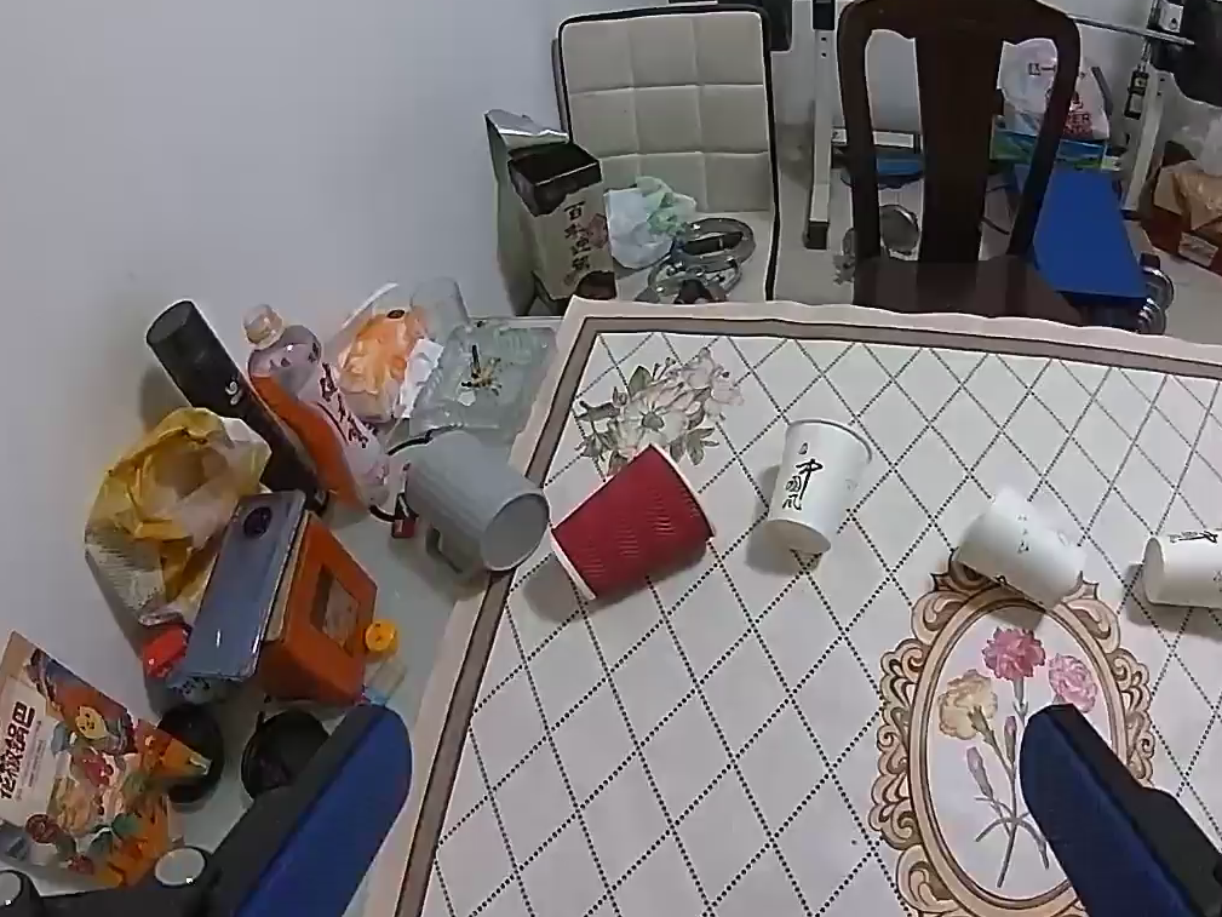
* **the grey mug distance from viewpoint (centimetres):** 56.7
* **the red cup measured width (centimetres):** 11.3
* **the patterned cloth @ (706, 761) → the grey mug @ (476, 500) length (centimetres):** 26.6
